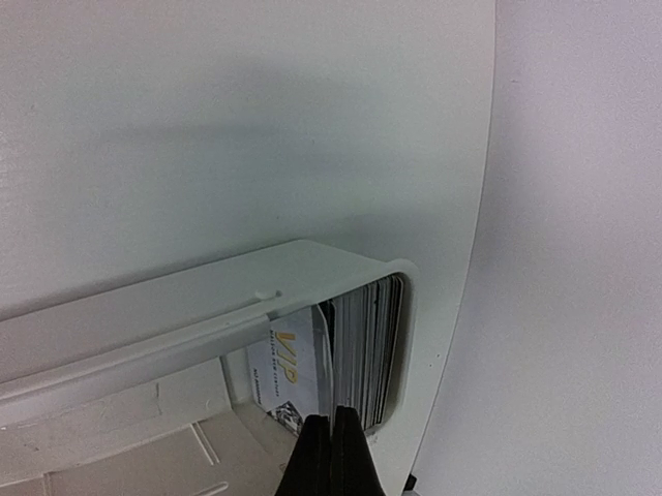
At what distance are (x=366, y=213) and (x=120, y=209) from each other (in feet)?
0.424

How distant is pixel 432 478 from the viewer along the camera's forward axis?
403mm

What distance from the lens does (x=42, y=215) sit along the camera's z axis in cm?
10.2

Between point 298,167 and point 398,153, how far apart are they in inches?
2.76

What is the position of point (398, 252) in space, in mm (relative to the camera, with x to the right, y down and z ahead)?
(49, 3, 228)

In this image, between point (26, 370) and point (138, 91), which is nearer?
point (26, 370)

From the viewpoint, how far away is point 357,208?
0.194m

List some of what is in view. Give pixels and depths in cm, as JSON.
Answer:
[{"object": "credit cards", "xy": [362, 342], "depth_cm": 13.8}]

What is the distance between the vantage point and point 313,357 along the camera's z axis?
12.8cm

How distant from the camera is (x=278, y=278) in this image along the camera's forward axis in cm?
12.7

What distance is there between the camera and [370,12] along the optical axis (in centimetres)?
16.0

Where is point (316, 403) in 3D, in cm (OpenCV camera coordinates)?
(-0.3, 6.3, 13.5)

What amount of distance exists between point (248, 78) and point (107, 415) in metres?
0.161

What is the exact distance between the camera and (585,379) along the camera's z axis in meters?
0.239

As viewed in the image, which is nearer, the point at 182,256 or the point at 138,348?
the point at 138,348

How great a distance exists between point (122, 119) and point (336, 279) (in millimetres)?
98

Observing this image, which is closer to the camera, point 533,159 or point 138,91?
point 138,91

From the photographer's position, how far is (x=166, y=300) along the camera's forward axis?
4.47 inches
